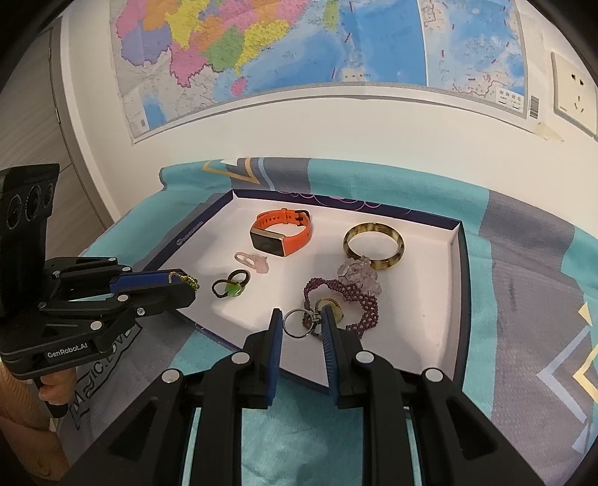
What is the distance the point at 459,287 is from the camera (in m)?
0.156

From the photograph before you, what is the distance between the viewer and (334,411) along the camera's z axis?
0.406ft

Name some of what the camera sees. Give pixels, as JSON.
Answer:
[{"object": "purple bracelet", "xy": [342, 295]}, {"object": "silver ring", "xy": [297, 323]}]

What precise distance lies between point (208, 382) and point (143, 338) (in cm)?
17.9

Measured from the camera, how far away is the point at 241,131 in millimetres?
343

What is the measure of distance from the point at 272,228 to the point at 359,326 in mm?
158

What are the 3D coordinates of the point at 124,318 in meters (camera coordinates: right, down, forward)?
(-0.097, 0.033, 0.096)

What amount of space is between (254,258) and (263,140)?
0.222 meters

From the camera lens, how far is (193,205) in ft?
1.192

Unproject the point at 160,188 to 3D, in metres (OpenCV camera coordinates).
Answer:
(-0.445, -0.220, 0.606)

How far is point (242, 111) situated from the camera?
31.5 centimetres

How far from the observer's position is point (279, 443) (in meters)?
0.112

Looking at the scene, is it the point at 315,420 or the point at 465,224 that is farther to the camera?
the point at 465,224

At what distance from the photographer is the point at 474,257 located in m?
0.187

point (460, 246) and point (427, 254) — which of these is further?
point (427, 254)

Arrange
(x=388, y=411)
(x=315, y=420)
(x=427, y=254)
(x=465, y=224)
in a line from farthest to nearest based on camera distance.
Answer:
(x=465, y=224)
(x=427, y=254)
(x=315, y=420)
(x=388, y=411)

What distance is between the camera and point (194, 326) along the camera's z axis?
171 mm

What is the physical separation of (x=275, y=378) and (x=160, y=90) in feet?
1.933
